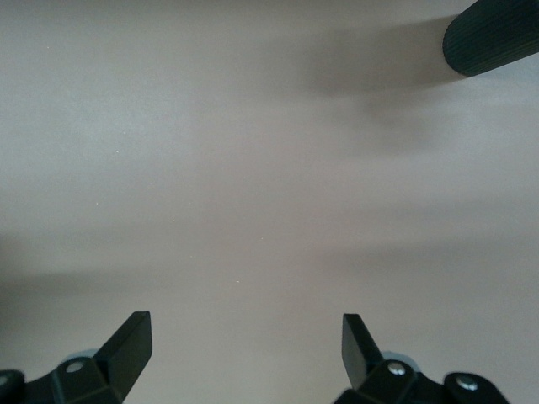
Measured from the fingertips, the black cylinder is 17 inches away.
